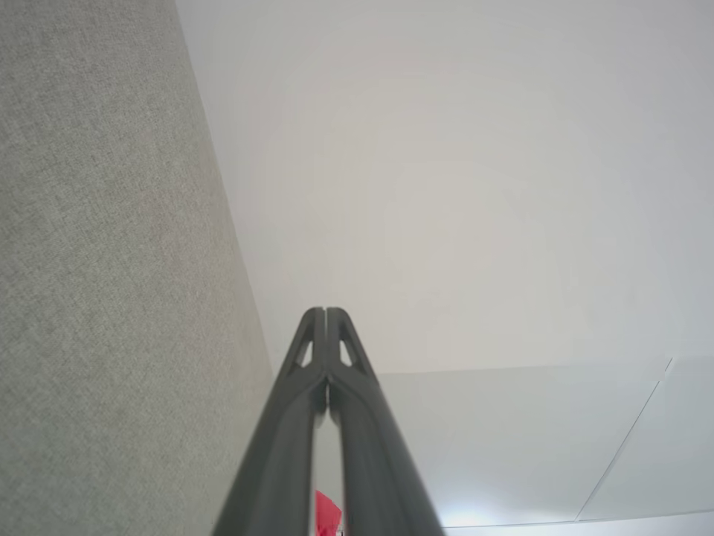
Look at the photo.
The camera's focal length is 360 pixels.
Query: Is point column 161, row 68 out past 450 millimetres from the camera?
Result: No
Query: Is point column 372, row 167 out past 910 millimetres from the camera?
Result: No
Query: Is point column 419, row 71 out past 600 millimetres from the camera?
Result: No
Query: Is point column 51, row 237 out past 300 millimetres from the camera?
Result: No
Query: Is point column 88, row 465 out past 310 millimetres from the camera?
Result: No
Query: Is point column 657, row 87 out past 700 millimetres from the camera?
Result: No
